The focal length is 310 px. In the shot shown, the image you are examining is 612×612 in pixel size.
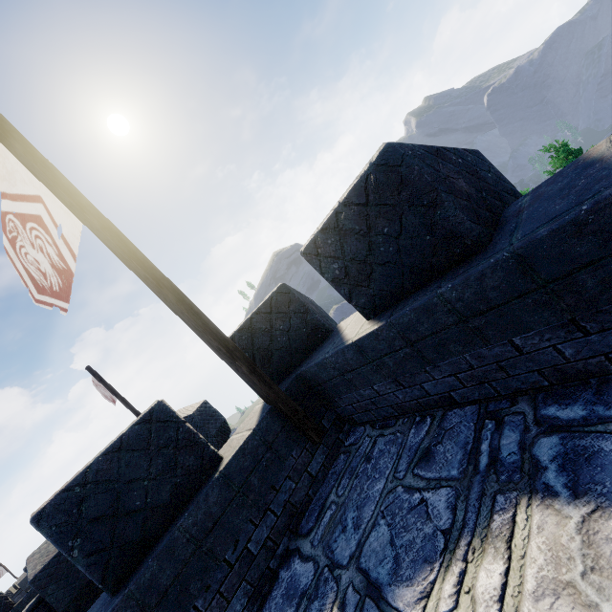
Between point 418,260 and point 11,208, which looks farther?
point 11,208

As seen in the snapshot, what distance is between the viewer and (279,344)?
13.9 feet

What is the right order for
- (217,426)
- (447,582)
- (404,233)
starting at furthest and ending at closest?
(217,426) → (404,233) → (447,582)

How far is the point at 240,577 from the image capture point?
2.83 meters

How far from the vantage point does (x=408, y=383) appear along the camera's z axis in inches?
113

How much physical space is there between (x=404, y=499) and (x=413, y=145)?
104 inches

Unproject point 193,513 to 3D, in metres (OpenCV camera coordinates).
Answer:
(-1.05, 1.95, 2.86)

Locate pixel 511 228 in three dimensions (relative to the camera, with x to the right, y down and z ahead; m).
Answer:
(1.33, -0.51, 1.99)

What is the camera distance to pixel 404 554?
2.02m

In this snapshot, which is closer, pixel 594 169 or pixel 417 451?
pixel 594 169

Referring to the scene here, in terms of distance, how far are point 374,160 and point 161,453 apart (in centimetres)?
339

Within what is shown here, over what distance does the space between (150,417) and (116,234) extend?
6.90ft

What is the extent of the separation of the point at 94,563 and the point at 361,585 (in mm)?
2290

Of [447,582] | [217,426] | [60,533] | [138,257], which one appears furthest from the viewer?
[217,426]

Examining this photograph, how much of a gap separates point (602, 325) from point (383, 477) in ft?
6.66

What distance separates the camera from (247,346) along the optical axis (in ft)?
14.0

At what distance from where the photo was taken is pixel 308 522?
3.14 metres

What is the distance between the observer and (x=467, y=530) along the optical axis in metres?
1.83

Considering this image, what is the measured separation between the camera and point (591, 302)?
5.43 feet

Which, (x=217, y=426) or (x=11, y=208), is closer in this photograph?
(x=11, y=208)

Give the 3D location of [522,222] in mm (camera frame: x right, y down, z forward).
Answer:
(1351, -522, 1909)

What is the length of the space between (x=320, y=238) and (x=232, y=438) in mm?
2797

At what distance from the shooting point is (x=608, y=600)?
1.20 metres
